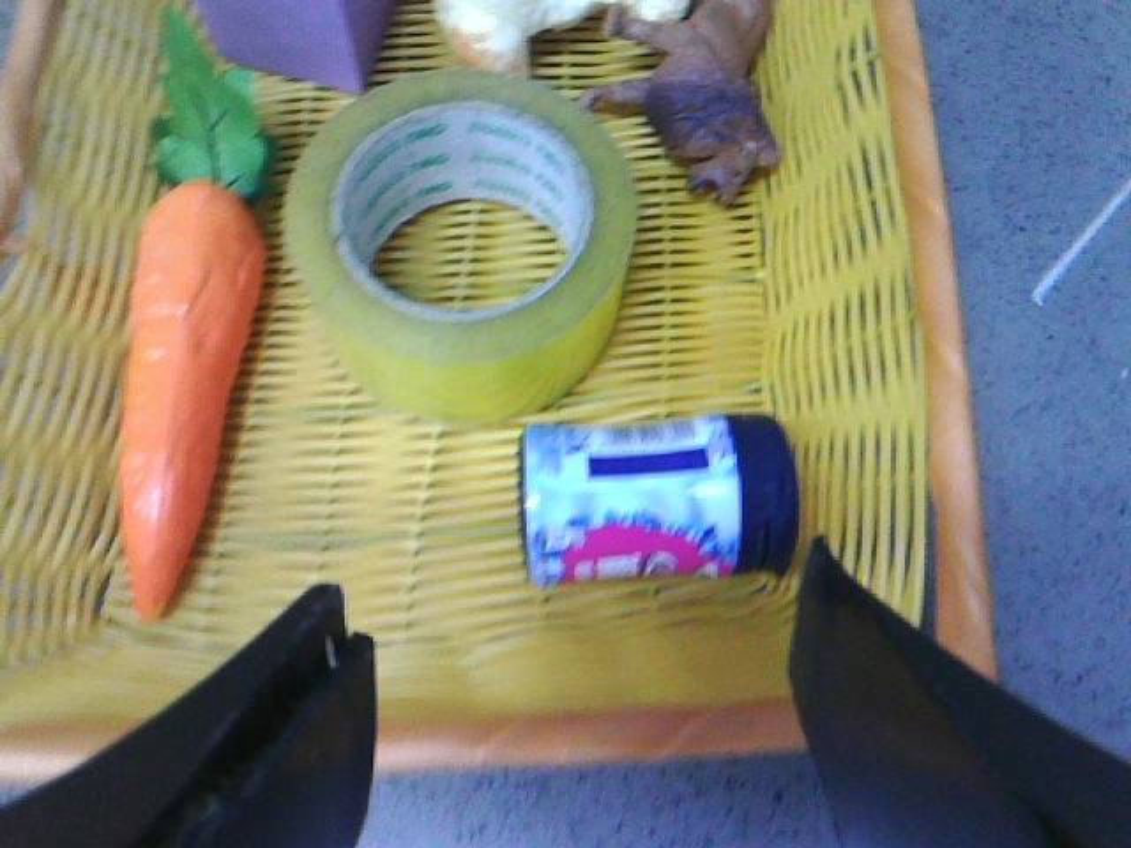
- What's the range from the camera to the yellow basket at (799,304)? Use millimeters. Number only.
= 301
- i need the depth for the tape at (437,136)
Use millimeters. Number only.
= 304
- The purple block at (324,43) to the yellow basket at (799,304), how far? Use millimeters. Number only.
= 199
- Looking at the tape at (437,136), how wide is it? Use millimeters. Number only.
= 109
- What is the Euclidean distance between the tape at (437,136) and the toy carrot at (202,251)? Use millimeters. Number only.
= 88
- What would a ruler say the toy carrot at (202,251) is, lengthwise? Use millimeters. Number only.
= 181
